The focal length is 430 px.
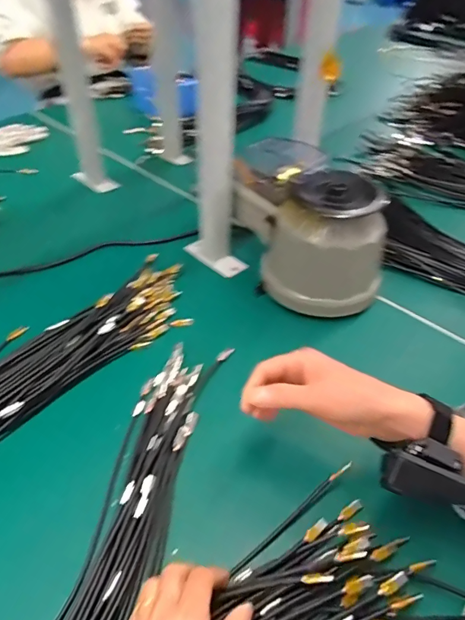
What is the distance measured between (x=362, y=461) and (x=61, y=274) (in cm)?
48.6

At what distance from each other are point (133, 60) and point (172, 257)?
93.9 cm

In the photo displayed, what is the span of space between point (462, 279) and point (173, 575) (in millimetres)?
529

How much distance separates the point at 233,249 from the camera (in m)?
0.684

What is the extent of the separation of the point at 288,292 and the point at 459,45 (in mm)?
1599

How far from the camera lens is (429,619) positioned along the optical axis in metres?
0.330

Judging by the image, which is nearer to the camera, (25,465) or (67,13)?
(25,465)

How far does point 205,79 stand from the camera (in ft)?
1.549

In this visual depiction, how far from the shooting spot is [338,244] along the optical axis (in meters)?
0.498

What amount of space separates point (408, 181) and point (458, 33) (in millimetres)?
1293

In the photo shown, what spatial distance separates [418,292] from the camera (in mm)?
612

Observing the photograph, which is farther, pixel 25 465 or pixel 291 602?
pixel 25 465

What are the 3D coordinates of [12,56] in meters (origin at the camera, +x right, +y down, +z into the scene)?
(-0.563, -0.650, 1.084)

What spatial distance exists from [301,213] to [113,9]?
1203 millimetres

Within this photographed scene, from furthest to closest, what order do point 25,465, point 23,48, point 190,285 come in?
1. point 23,48
2. point 190,285
3. point 25,465

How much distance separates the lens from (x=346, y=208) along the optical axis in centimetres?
48.6

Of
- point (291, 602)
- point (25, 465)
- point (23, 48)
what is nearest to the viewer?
point (291, 602)

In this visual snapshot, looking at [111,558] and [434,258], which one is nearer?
[111,558]

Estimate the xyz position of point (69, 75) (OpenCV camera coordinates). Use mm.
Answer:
(-276, -399, 718)

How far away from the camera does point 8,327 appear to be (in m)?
0.646

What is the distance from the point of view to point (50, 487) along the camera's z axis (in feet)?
1.611

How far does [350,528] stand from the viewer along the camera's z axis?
0.361 metres

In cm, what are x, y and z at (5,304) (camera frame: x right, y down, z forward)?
(-34.0, -0.8, 63.7)
